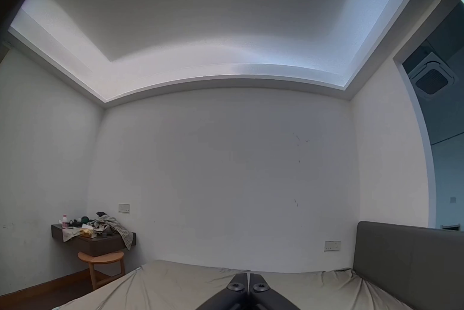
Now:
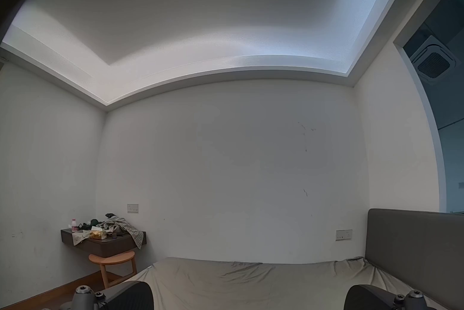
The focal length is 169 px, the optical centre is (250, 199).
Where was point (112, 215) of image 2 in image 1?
[103, 214]
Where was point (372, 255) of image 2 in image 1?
[360, 267]
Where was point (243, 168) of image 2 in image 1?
[236, 176]
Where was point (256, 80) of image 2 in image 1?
[254, 88]
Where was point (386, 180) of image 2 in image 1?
[377, 194]
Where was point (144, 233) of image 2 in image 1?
[134, 234]
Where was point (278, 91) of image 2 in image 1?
[275, 100]
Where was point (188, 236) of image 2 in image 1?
[177, 240]
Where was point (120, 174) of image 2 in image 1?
[113, 173]
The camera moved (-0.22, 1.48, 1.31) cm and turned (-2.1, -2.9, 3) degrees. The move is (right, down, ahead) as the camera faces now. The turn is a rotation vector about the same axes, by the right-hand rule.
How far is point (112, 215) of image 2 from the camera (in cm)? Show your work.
Same point in image 1: (103, 214)
Lens distortion: too large to triangulate
Estimated depth ≈ 157.0 cm
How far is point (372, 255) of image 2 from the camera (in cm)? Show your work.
Same point in image 1: (360, 267)
Lens distortion: too large to triangulate
Estimated depth ≈ 123.3 cm
